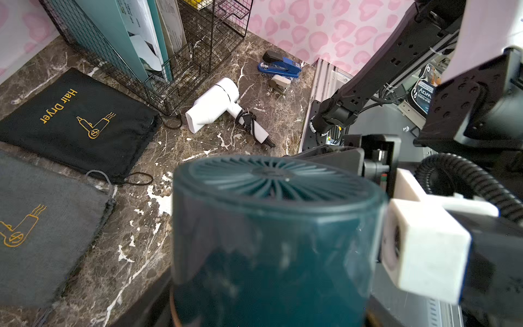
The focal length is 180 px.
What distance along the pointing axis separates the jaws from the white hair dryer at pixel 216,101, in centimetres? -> about 41.5 centimetres
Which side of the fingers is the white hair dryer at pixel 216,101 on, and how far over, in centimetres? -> 9.6 centimetres left
